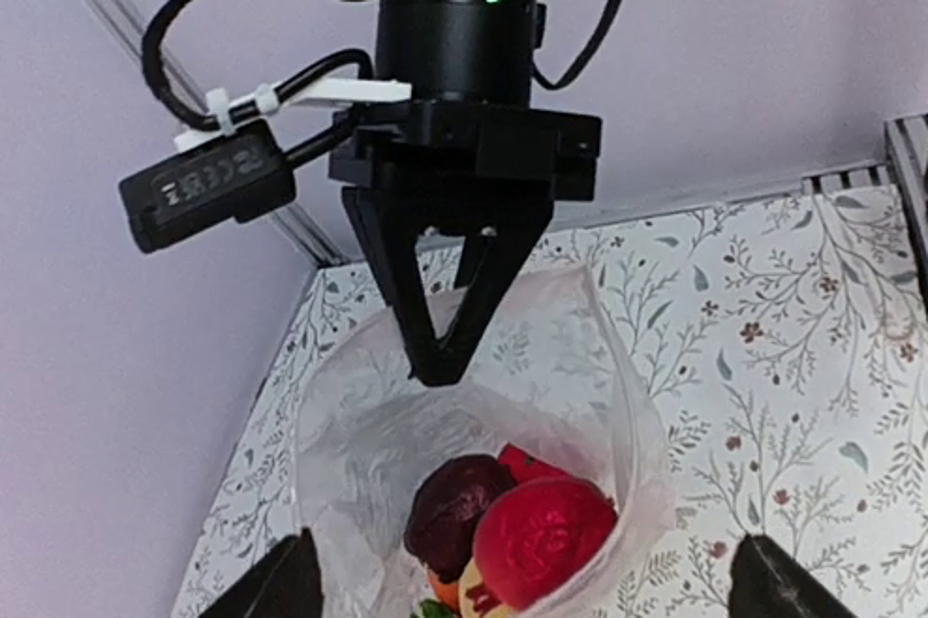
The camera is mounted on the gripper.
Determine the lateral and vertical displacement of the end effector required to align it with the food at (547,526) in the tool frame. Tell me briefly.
It's 1.1 centimeters right and 15.4 centimeters down.
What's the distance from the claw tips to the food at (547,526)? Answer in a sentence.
Right now, the food at (547,526) is 20.5 centimeters from the gripper tips.
